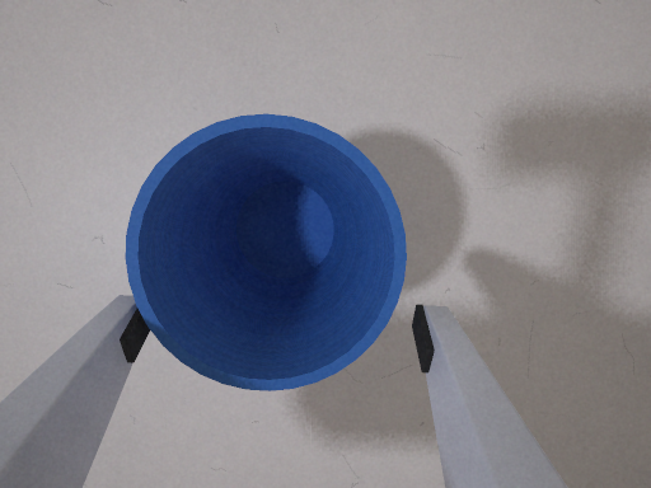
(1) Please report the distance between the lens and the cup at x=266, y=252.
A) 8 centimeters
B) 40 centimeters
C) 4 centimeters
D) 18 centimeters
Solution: D
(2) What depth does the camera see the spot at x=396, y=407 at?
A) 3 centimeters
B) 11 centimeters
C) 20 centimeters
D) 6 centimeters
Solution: C
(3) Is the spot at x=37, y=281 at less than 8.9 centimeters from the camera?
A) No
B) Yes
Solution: A
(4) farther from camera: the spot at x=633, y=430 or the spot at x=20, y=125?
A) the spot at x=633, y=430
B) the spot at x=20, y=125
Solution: A
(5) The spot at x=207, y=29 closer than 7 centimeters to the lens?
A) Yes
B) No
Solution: B
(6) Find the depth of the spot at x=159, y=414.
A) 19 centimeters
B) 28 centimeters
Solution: A
